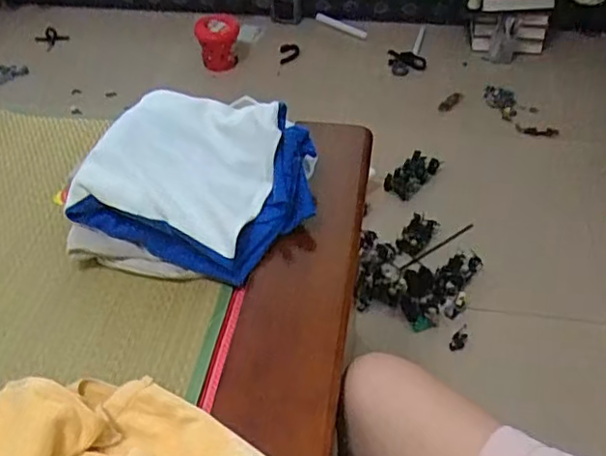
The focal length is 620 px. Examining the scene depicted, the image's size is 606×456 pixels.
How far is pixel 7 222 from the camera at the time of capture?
2.675ft

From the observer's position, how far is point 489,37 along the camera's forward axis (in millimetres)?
1816

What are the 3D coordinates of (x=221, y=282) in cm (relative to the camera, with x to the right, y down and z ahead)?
(-9.6, 6.4, 72.8)

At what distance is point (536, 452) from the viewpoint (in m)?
0.509

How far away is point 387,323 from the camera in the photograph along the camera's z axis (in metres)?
1.220

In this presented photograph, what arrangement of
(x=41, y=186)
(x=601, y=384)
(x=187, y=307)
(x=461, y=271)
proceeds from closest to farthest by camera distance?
(x=187, y=307)
(x=41, y=186)
(x=601, y=384)
(x=461, y=271)

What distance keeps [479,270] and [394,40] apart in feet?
3.784

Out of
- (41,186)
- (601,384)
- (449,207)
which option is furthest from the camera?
(449,207)

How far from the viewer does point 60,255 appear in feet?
2.550

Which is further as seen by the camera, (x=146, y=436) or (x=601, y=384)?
(x=601, y=384)

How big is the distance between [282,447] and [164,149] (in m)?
0.371

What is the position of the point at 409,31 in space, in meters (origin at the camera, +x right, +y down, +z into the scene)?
(0.364, -0.670, 2.120)

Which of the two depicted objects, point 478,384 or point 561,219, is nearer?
point 478,384

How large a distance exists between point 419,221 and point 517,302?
0.272m

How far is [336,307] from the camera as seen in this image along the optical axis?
2.169 feet

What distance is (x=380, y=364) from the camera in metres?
0.619

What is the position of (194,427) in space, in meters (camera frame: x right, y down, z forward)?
(-0.100, 0.184, 0.573)

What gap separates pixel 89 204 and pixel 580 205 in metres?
1.242

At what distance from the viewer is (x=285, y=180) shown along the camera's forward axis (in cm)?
73.7

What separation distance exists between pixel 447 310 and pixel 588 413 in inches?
12.19

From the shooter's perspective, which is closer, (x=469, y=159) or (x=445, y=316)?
(x=445, y=316)

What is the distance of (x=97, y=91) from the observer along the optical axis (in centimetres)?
194.9

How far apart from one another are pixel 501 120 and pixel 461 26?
1.099 ft
